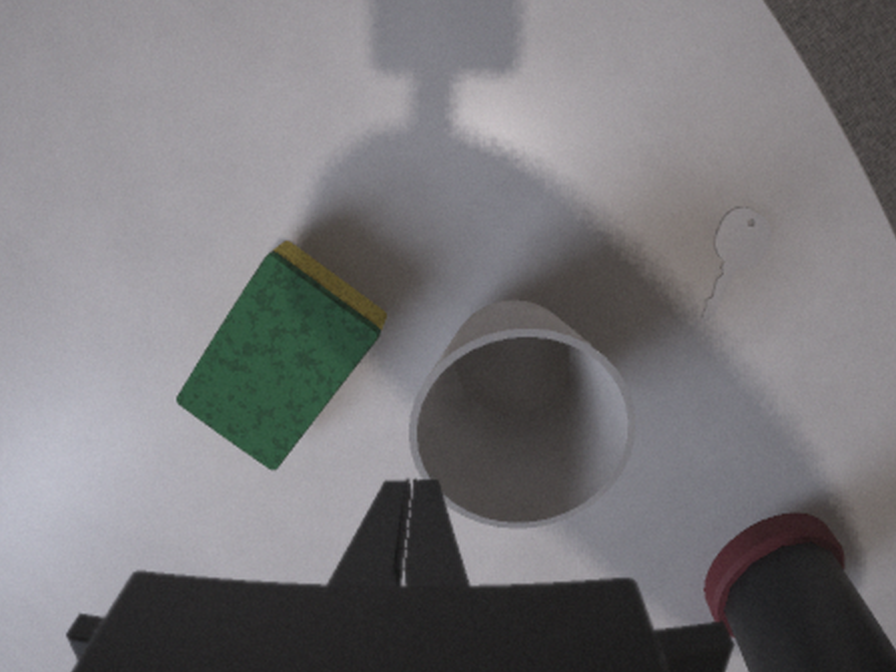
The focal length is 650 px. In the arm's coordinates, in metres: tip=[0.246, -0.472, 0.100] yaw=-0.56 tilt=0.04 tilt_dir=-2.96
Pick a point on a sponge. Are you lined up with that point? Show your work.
Sponge: at (281, 356)
Going straight down, the gripper lands at: (444, 280)
Offset right in the image ≈ -0.071 m
Offset up in the image ≈ -0.026 m
Image right, in the arm's axes = (cos(yaw), sin(yaw)) = (cos(-0.56), sin(-0.56)) = (0.847, -0.531)
Image up, in the arm's axes = (-sin(yaw), cos(yaw)) = (0.531, 0.847)
Move = offset right * image right + offset up * image up = -0.071 * (0.847, -0.531) + (-0.026) * (0.531, 0.847) = (-0.074, 0.016) m
Target = tip + move = (0.246, -0.472) + (-0.074, 0.016) = (0.172, -0.456) m
Distance to move = sqrt((-0.074)^2 + 0.016^2) = 0.076 m
Lined up (within 0.02 m)? 0.076 >= 0.02, so no
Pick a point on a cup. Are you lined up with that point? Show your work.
Cup: at (522, 420)
Going straight down, the gripper lands at: (444, 280)
Offset right in the image ≈ 0.036 m
Offset up in the image ≈ -0.067 m
Image right, in the arm's axes = (cos(yaw), sin(yaw)) = (cos(-0.56), sin(-0.56)) = (0.847, -0.531)
Image up, in the arm's axes = (-sin(yaw), cos(yaw)) = (0.531, 0.847)
Move = offset right * image right + offset up * image up = 0.036 * (0.847, -0.531) + (-0.067) * (0.531, 0.847) = (-0.005, -0.076) m
Target = tip + move = (0.246, -0.472) + (-0.005, -0.076) = (0.241, -0.548) m
Distance to move = sqrt((-0.005)^2 + (-0.076)^2) = 0.076 m
Lined up (within 0.02 m)? 0.076 >= 0.02, so no
